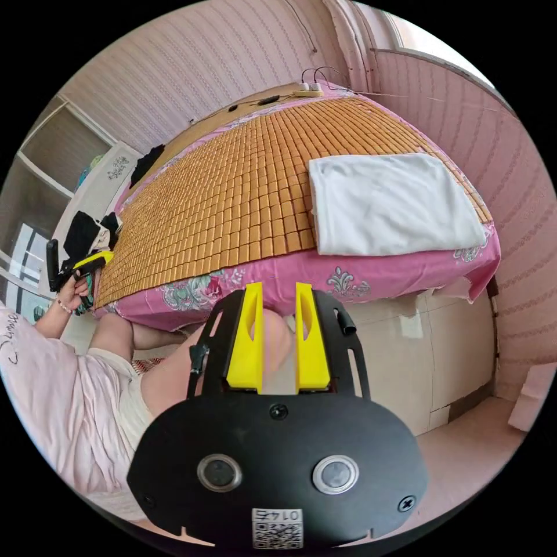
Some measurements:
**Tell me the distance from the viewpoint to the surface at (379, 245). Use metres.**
0.238 m.

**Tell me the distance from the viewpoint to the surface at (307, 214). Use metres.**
0.303 m.

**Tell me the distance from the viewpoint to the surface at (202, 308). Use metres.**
0.386 m.

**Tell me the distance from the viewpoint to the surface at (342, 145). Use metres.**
0.344 m.

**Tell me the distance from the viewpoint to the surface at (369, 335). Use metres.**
0.681 m.

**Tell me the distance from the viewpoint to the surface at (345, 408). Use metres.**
0.043 m.

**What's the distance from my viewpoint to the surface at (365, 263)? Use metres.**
0.261 m.

